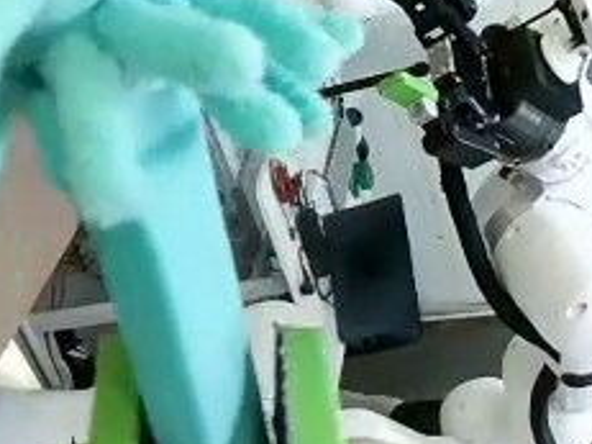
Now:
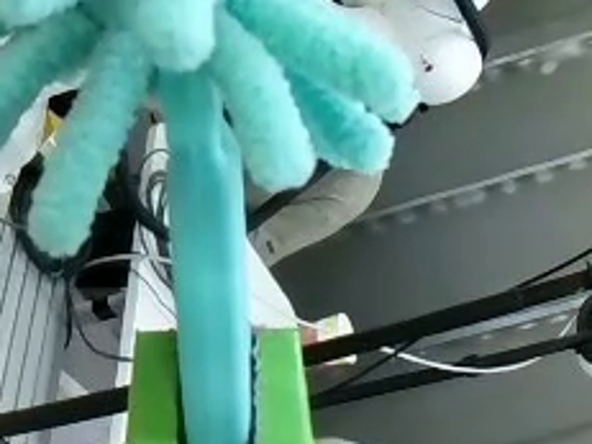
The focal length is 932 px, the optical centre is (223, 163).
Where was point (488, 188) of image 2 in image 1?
out of view
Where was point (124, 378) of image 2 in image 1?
out of view
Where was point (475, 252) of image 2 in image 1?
out of view
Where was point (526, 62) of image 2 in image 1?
out of view
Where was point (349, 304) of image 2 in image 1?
out of view
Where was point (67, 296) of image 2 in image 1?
out of view
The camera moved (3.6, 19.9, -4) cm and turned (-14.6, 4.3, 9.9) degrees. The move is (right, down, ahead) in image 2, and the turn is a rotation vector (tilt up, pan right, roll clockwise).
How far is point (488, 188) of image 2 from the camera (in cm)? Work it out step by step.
In image 1: out of view, so can't triangulate
Depth by eye ≈ 336.0 cm
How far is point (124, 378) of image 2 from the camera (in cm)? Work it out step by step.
In image 1: out of view, so can't triangulate
Depth by eye ≈ 114.8 cm
